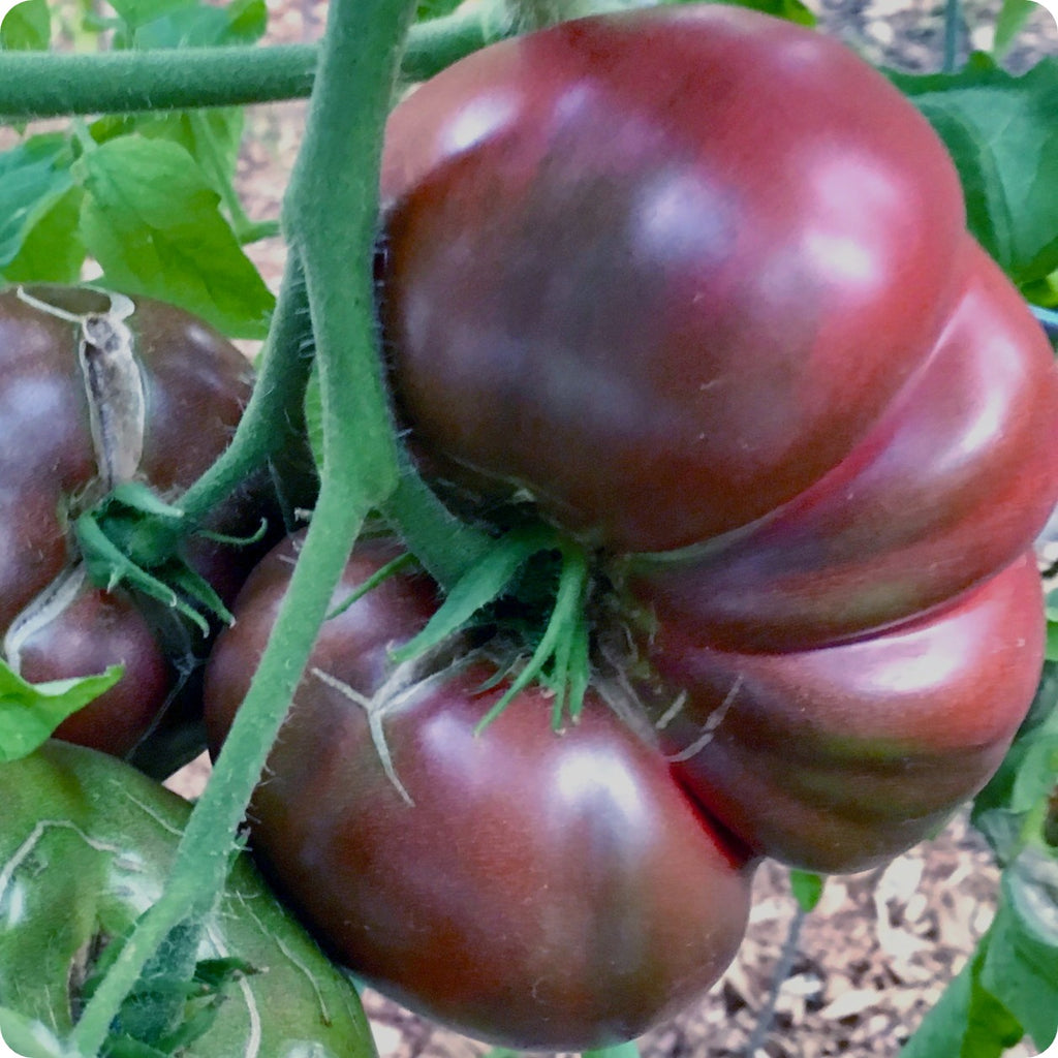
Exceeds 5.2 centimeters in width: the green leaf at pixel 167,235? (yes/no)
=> no
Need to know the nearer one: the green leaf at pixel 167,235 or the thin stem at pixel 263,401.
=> I'd say the thin stem.
